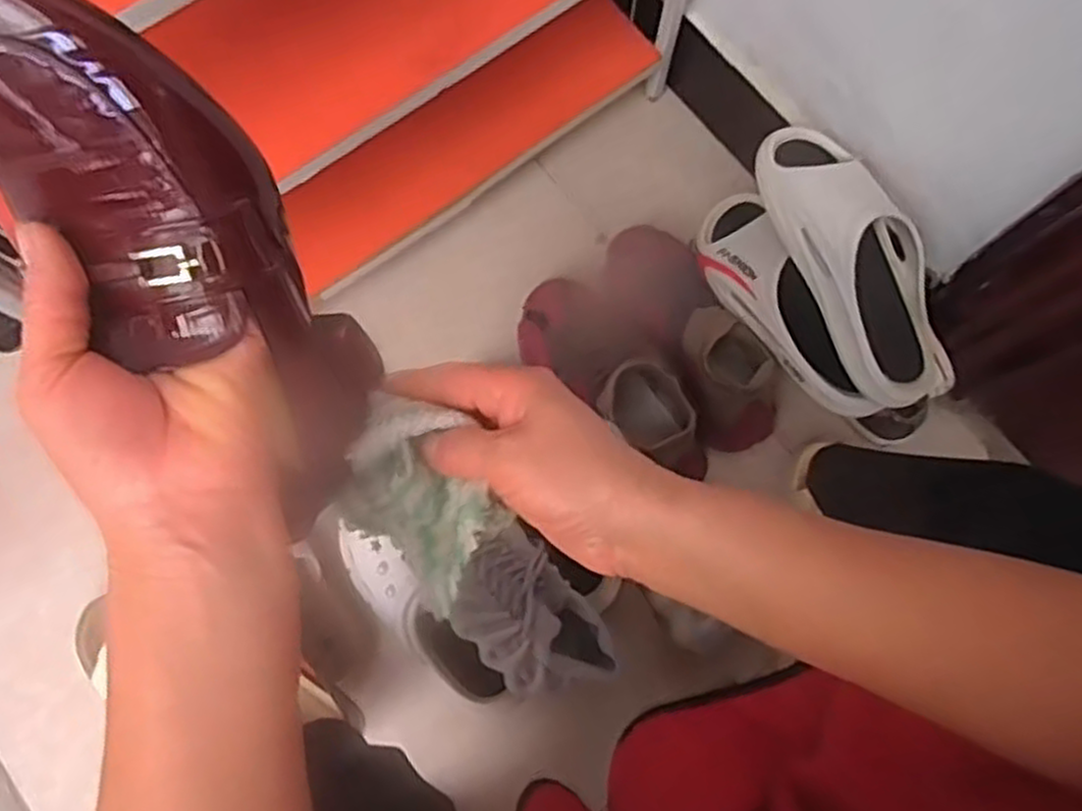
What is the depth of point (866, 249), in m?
0.655
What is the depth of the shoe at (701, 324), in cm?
80.6
